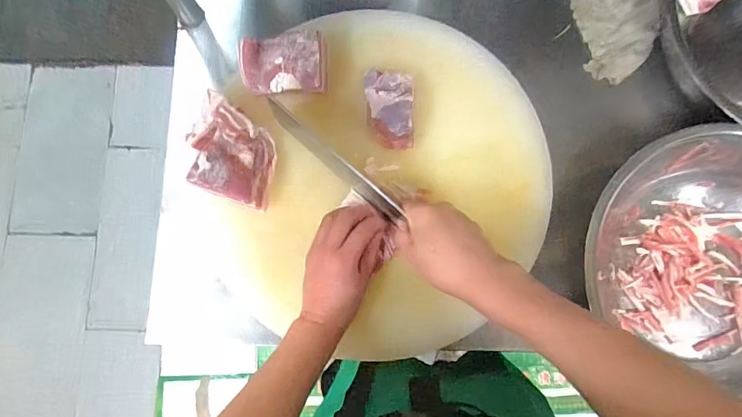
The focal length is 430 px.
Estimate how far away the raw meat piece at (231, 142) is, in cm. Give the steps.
Edge pixels: (187, 135), (273, 174)
Real size ≈ 11.6 cm
Size in the image = √((273 - 187)² + (174 - 135)²) = 94 px
Depth = focal length · real size / size in the image = 430 · 11.6 / 94 = 53.1 cm
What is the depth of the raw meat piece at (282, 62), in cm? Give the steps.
Edge pixels: (238, 60), (325, 60)
Real size ≈ 10.8 cm
Size in the image = 325 - 238 = 87 px
Depth = focal length · real size / size in the image = 430 · 10.8 / 87 = 53.4 cm
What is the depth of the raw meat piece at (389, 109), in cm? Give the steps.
Edge pixels: (390, 70), (390, 148)
Real size ≈ 10.1 cm
Size in the image = 148 - 70 = 78 px
Depth = focal length · real size / size in the image = 430 · 10.1 / 78 = 55.7 cm
